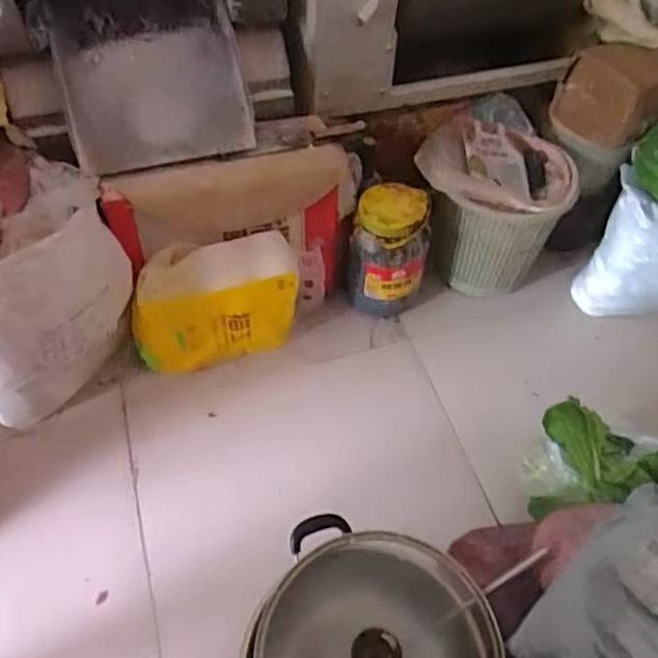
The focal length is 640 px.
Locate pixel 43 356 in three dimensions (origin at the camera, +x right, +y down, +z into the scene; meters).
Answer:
(-0.502, 0.048, 1.118)

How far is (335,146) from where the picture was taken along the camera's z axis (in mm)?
1201

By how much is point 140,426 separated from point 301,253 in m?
0.472

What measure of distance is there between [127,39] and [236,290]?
20.36 inches

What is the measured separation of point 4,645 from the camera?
41.31 inches

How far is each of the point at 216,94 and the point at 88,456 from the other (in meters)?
0.748

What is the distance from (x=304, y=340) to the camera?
139.5 centimetres

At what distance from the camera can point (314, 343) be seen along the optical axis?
139.0cm

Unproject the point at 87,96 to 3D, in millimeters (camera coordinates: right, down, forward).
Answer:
(-477, -460, 1258)

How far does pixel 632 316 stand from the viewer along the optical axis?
1420 millimetres

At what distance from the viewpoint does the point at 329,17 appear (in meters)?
1.150

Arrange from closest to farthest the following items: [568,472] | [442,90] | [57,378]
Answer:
[568,472], [57,378], [442,90]

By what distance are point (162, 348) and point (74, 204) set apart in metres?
0.346

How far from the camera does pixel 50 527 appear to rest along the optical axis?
3.783ft

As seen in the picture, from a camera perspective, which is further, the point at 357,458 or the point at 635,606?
the point at 357,458

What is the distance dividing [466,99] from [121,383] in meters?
0.935

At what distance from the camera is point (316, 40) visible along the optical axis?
1185 millimetres

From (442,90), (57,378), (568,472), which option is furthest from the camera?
(442,90)

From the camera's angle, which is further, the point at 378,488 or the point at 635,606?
the point at 378,488

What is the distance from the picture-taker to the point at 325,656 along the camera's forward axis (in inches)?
36.20

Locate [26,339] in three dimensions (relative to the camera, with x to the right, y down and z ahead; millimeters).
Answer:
(-508, 18, 1069)

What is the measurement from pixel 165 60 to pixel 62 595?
3.240 feet

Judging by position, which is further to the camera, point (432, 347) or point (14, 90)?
point (432, 347)
